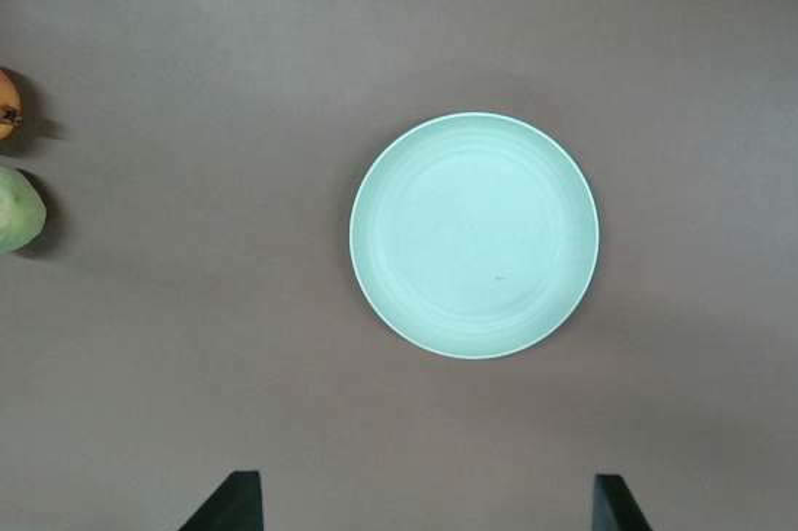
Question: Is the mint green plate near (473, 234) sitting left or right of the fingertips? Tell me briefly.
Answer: Should be right.

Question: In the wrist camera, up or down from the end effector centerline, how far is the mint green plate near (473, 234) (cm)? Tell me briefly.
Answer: Roughly 6.1 centimetres up.

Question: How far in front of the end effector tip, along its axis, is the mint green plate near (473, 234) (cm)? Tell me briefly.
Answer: That'd be 37.1 centimetres.

